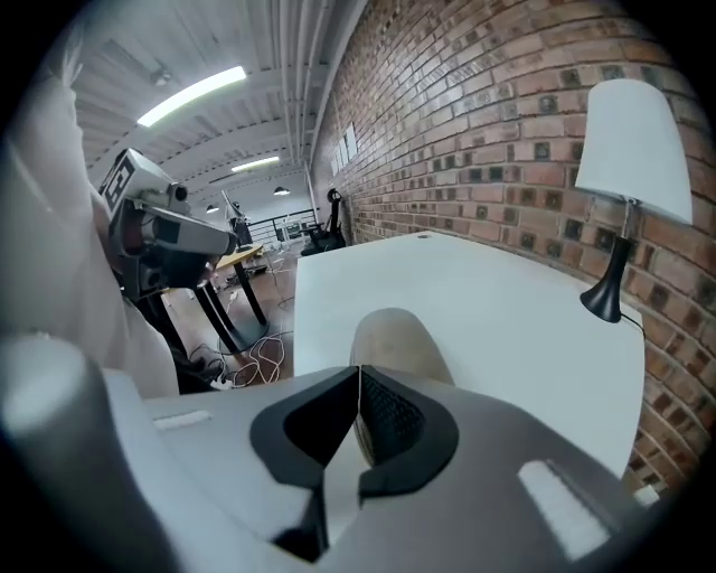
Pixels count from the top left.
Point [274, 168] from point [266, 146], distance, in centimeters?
Around 74.6 centimeters, point to point.

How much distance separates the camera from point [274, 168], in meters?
3.714 meters.

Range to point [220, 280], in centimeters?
Approximately 300.6 centimeters.

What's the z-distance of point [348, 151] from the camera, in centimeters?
Roughly 140.2 centimeters from the viewpoint.

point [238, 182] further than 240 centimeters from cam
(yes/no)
Yes.

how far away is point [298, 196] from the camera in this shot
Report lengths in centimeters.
That's 416.2 centimeters.

